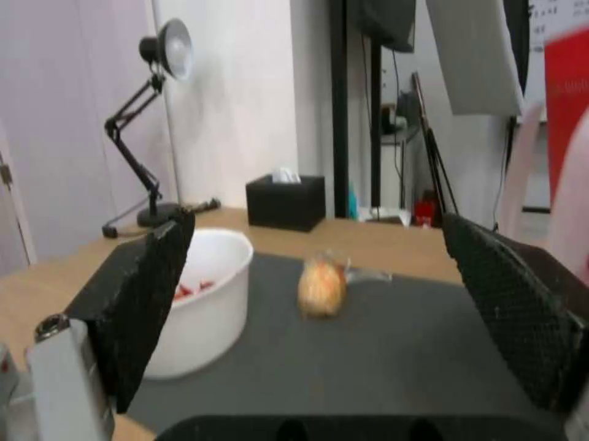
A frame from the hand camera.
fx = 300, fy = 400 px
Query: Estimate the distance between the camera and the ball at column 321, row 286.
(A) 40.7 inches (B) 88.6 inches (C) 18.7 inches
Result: C
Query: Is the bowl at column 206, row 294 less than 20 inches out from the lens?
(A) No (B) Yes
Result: B
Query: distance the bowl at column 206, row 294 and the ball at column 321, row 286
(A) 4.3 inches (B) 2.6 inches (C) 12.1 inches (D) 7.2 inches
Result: D
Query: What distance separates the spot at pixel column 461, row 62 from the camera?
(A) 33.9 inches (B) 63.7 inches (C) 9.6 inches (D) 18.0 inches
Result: B
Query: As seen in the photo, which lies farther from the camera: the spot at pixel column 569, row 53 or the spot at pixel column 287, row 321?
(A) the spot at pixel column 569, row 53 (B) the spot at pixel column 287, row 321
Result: B
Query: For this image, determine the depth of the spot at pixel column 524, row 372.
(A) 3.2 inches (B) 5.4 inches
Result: A
